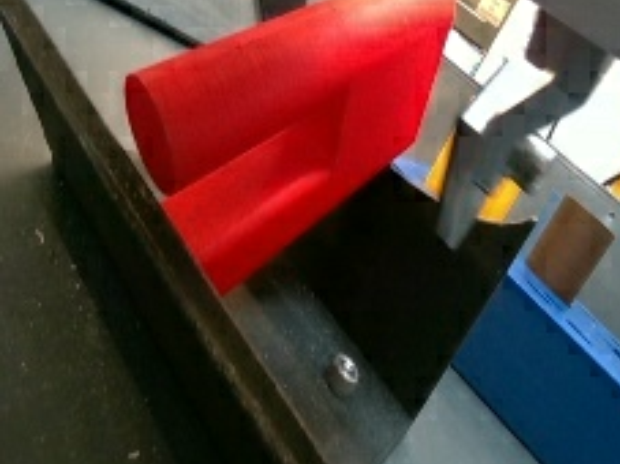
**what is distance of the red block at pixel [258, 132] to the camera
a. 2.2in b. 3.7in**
b.

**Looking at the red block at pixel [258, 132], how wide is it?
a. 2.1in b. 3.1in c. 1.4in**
a.

